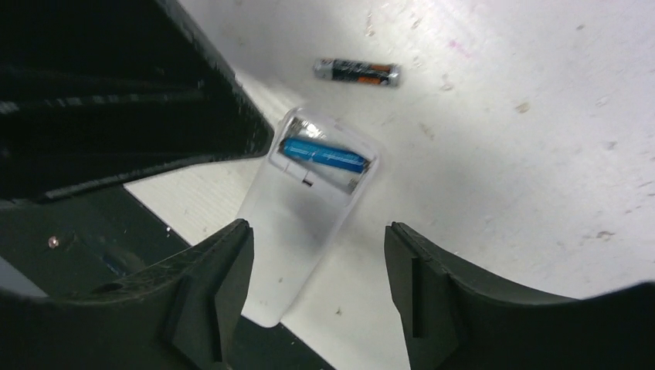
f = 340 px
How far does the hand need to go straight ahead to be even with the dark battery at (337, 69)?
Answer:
0.066 m
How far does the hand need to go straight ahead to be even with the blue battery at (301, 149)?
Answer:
0.043 m
